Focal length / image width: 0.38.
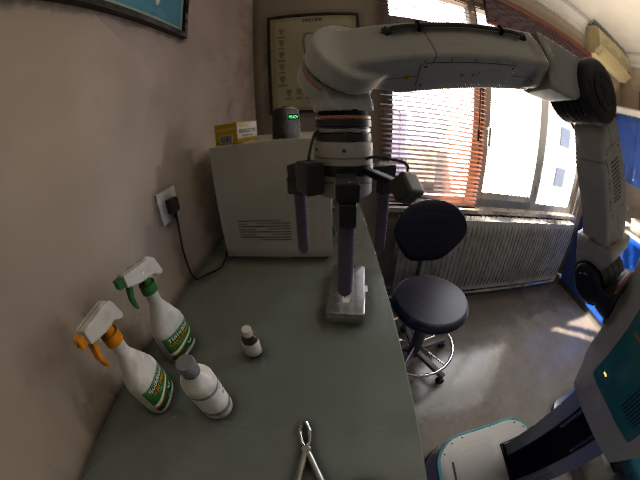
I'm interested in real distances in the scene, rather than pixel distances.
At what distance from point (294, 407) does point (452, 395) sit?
121.3 cm

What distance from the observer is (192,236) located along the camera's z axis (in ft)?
2.196

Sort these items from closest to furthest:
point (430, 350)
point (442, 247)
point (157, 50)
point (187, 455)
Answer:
point (187, 455)
point (157, 50)
point (442, 247)
point (430, 350)

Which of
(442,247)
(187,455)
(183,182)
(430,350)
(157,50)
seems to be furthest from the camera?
(430,350)

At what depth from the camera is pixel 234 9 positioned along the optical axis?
0.704 meters

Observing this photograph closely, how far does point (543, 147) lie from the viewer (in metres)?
1.176

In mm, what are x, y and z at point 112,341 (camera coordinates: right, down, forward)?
(-290, 142, 227)

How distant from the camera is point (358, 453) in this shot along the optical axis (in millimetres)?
254

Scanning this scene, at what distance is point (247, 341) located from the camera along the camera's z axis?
1.302 ft

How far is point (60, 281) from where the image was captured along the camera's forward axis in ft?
0.717

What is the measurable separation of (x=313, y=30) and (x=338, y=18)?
0.160 meters

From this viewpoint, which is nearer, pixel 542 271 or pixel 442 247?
pixel 442 247

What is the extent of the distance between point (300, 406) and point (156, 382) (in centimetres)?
24.8

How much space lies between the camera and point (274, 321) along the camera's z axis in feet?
1.686

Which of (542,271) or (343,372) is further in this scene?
(542,271)

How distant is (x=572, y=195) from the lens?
130.5cm

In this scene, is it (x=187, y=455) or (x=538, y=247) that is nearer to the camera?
(x=187, y=455)

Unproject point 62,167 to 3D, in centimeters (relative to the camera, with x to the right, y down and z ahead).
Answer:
(-41.5, -11.7, 21.5)

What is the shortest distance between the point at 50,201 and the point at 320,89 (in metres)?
0.427

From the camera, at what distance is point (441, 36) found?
0.538 feet

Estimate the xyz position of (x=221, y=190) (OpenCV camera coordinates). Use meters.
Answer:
(-0.285, -0.143, 0.648)

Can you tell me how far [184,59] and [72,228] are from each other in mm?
574

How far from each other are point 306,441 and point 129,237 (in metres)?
0.509
